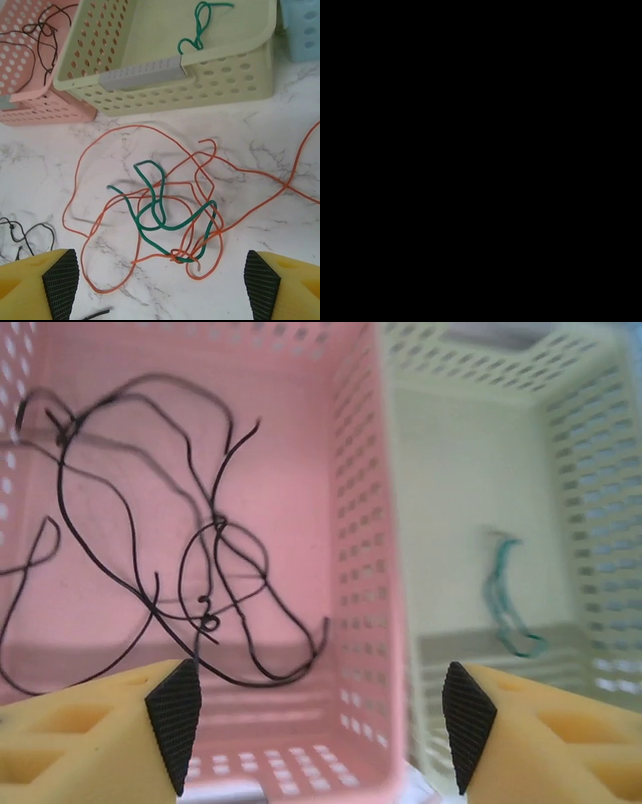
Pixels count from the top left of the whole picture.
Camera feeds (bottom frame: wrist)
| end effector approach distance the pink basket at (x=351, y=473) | 18.0 cm. |
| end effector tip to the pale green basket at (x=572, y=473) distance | 33.0 cm. |
